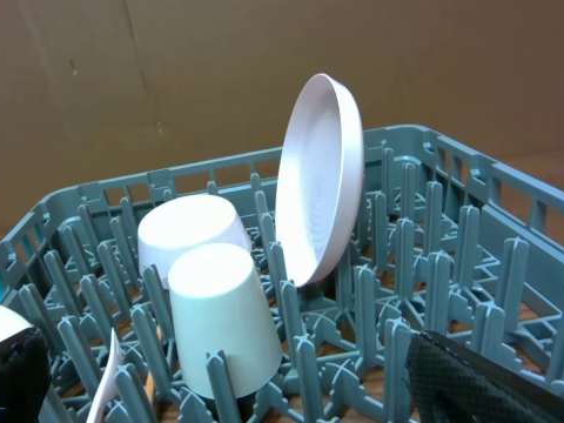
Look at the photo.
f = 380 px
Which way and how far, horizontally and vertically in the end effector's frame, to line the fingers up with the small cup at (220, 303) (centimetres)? The sideways and vertical offset from the gripper's axis to the small cup at (220, 303) is 0.5 cm to the left and 7.4 cm down.
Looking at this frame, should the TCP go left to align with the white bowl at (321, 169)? Nope.
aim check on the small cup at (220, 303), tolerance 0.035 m Nope.
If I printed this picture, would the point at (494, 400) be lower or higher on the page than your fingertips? The point at (494, 400) is lower in the picture.
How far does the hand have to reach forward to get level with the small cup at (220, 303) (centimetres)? 11.2 cm or so.
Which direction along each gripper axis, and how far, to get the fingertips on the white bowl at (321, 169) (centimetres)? Go 8.5 cm to the right, 4.2 cm down and 26.7 cm forward.
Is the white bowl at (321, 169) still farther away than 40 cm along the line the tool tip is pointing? Nope.
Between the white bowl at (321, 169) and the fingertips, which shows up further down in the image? In the image, the fingertips appear further down.
